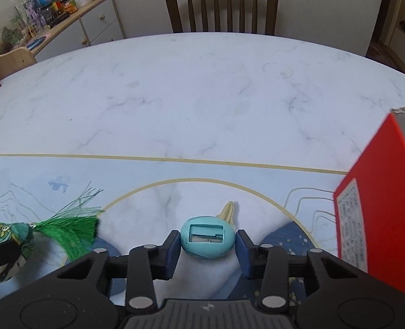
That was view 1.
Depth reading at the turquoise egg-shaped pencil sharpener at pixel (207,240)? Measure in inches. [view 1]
About 5.6 inches.
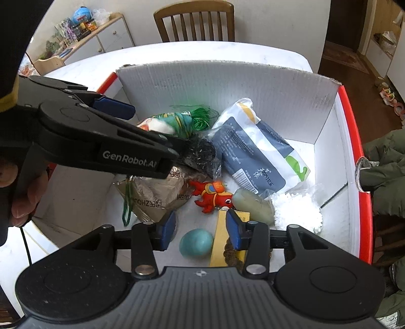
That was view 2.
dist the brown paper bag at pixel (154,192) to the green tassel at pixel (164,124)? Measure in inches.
About 2.8 inches.
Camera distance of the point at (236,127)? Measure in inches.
About 7.4 inches.
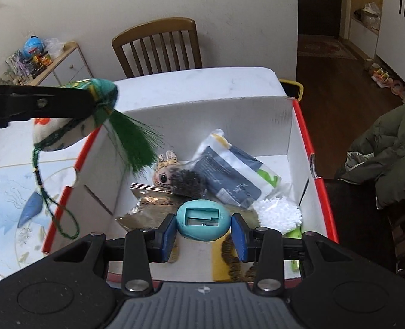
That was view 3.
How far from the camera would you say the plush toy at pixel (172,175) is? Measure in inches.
About 12.1 inches.
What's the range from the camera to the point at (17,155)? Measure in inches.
About 19.9 inches.
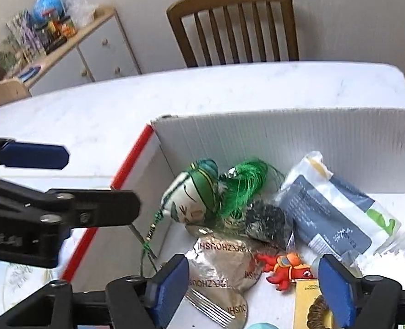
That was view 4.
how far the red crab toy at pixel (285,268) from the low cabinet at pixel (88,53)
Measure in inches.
About 46.7 inches.
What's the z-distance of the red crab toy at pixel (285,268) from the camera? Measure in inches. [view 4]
About 11.5 inches.
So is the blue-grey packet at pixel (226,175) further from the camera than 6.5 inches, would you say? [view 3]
Yes.
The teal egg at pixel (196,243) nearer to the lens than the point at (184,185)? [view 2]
Yes.
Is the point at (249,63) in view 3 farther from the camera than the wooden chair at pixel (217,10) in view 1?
Yes.
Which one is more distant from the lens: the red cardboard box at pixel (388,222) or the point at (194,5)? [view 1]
The point at (194,5).
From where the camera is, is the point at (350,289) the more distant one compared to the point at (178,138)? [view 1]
No.
